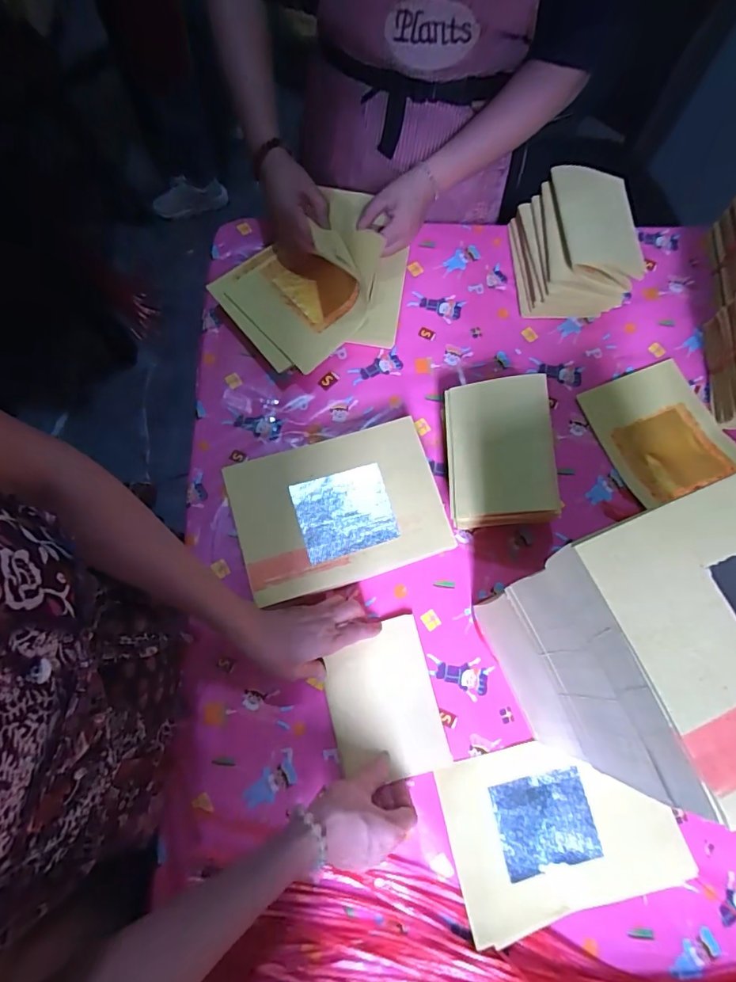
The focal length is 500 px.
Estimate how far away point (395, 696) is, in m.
0.550
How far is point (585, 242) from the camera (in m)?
0.640
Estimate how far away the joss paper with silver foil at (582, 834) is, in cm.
53.9
